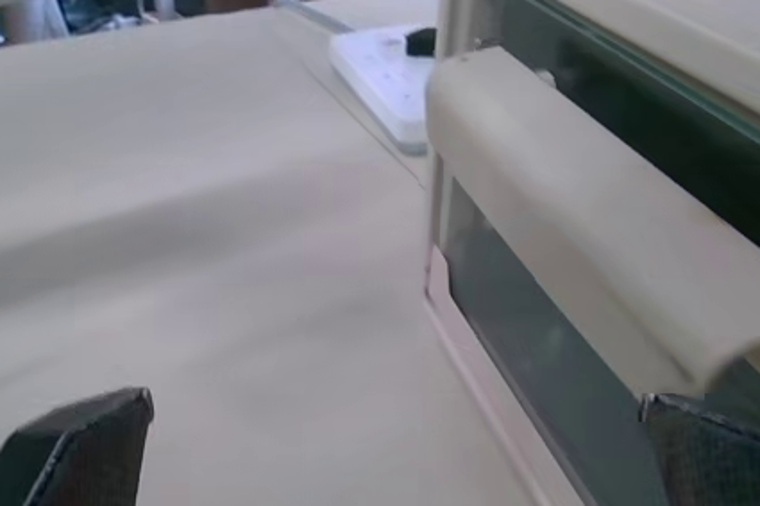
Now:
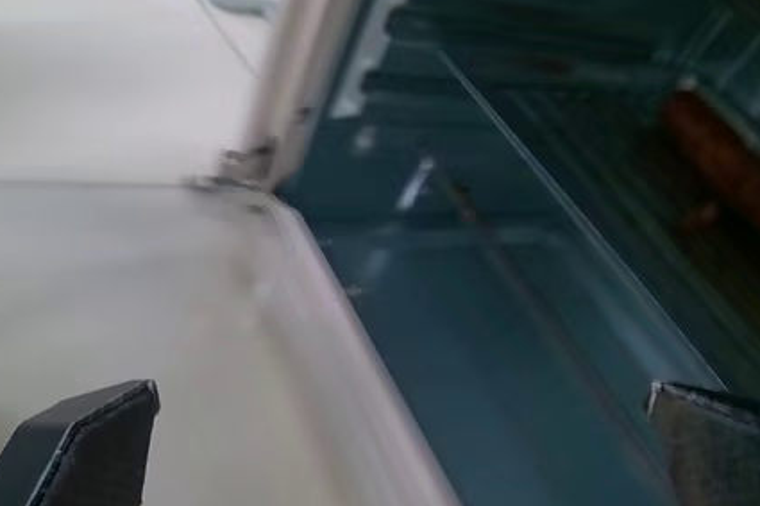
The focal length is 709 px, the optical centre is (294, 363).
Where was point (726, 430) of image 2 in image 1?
on the gripper
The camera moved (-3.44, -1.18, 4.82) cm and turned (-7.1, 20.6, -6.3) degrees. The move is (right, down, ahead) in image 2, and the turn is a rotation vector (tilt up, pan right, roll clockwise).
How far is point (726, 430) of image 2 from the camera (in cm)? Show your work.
Same point in image 1: it moves with the camera, so can't triangulate
Depth by eye ≈ 8.3 cm
